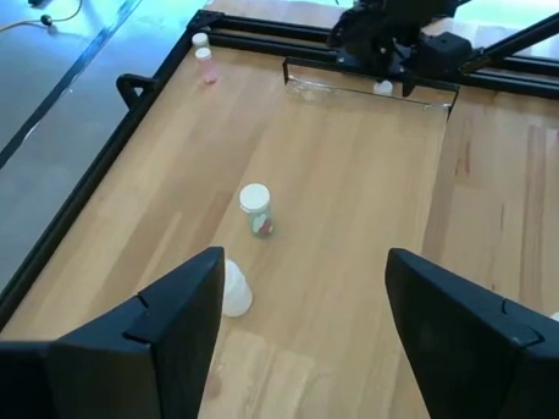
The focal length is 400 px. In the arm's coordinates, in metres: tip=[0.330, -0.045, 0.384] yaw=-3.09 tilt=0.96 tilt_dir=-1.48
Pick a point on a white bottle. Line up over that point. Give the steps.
White bottle: pixel (256, 209)
Where the gripper would land: (302, 405)
Offset right in the picture ≈ -0.033 m
Offset up in the picture ≈ 0.143 m
Picture right, in the arm's axes = (cos(yaw), sin(yaw)) = (cos(-3.09), sin(-3.09)) = (-0.999, -0.052)
Picture up, in the arm's axes = (-sin(yaw), cos(yaw)) = (0.052, -0.999)
Move = offset right · picture right + offset up · picture up = -0.033 · (-0.999, -0.052) + 0.143 · (0.052, -0.999) = (0.040, -0.141) m
New position = tip + move = (0.330, -0.045) + (0.040, -0.141) = (0.370, -0.186) m
Distance to move = √(0.040² + (-0.141)²) = 0.147 m
Lined up already (within 0.02 m)? 0.147 ≥ 0.02, so no
